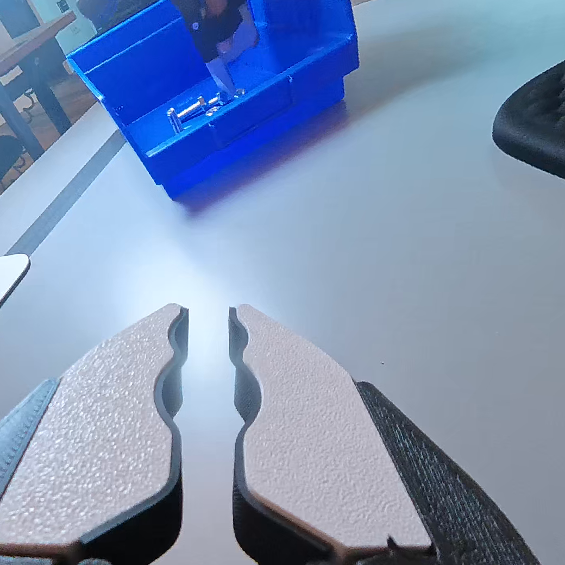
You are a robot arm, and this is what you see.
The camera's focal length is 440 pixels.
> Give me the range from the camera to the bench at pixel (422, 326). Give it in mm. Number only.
231
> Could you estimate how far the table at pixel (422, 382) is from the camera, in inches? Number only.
8.2
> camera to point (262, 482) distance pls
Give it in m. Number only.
0.070
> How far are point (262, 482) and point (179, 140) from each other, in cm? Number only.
34.9
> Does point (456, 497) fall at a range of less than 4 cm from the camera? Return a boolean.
False
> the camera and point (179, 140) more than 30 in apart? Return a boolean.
False
